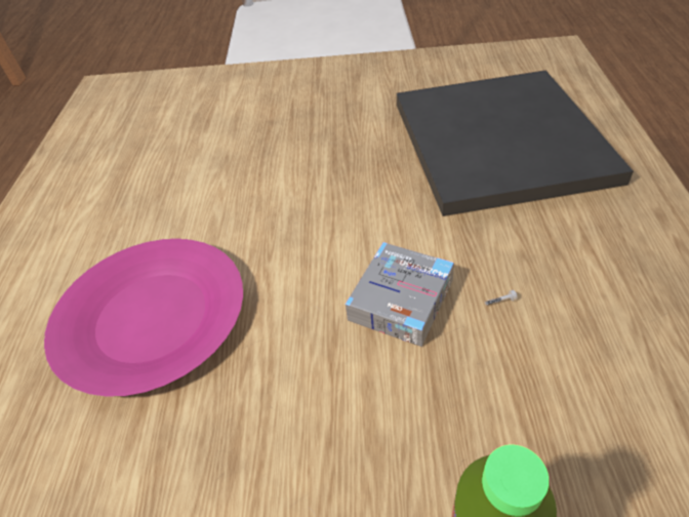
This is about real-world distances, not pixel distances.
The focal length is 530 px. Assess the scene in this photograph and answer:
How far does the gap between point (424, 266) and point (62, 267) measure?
1.264ft

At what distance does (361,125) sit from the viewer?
0.703 m

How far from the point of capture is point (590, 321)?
1.514ft

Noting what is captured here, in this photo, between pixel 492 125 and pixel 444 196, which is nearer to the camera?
pixel 444 196

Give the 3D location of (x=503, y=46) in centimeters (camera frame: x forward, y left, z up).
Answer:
(81.8, -25.1, 33.2)

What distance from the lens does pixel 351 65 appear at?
81.9 centimetres

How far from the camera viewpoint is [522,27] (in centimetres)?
221.1

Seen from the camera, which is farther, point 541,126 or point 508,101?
point 508,101

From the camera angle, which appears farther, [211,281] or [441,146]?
[441,146]

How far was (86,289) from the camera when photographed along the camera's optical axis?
525 millimetres

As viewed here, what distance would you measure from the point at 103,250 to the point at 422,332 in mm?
364

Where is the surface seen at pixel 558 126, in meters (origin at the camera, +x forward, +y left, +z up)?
(0.628, -0.258, 0.159)

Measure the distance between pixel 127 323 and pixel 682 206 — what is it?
577 millimetres

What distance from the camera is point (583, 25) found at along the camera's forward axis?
2.177m

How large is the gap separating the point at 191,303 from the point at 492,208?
331 mm

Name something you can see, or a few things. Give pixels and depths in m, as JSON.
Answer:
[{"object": "bottle", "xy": [504, 486], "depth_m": 0.250}, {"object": "box", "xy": [507, 143], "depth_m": 0.614}, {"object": "plate", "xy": [143, 317], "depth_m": 0.507}]

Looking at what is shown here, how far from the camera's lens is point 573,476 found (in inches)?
14.73

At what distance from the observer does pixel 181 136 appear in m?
0.722
